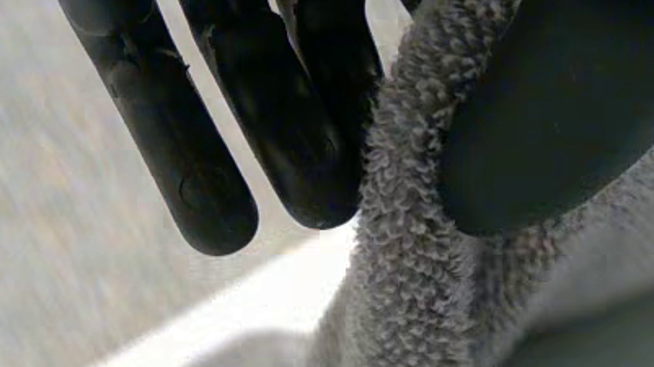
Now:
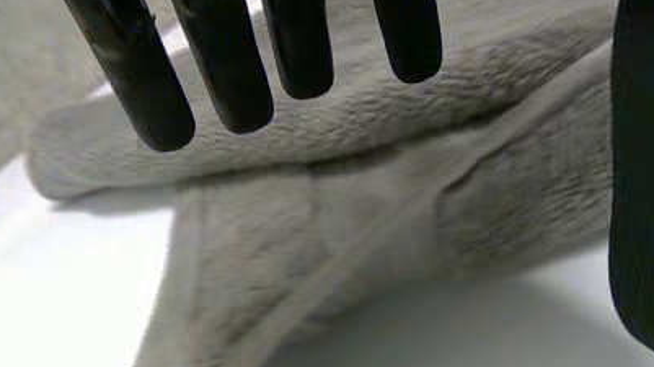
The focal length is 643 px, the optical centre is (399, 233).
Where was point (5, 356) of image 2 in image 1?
out of view
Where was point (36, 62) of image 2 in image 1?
out of view
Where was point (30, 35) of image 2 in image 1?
out of view
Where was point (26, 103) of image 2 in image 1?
out of view
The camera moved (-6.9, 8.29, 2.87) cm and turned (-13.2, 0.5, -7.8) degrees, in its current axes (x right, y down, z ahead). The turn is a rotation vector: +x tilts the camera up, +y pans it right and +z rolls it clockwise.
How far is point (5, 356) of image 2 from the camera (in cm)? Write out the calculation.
Same point in image 1: out of view, so can't triangulate
Estimated depth: about 30.9 cm
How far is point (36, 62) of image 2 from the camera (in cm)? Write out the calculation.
Same point in image 1: out of view, so can't triangulate
Estimated depth: about 57.1 cm
